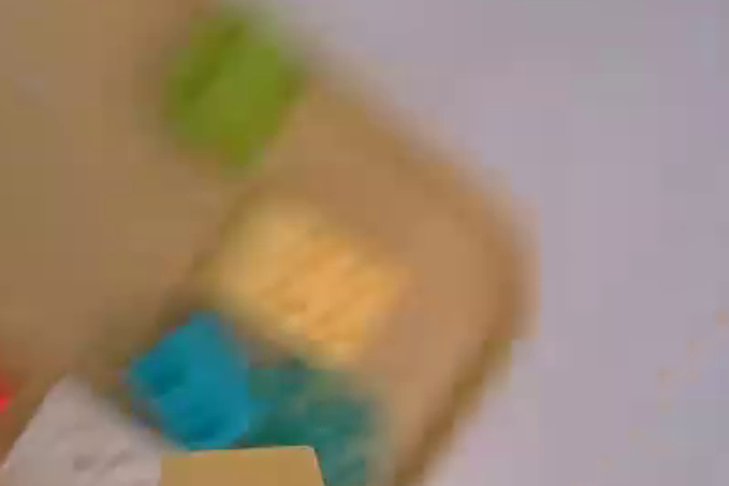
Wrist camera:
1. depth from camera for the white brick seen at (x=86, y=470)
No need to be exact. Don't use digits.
Nineteen centimetres
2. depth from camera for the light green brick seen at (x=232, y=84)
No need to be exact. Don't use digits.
Nineteen centimetres
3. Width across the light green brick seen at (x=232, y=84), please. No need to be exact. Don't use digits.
Four centimetres
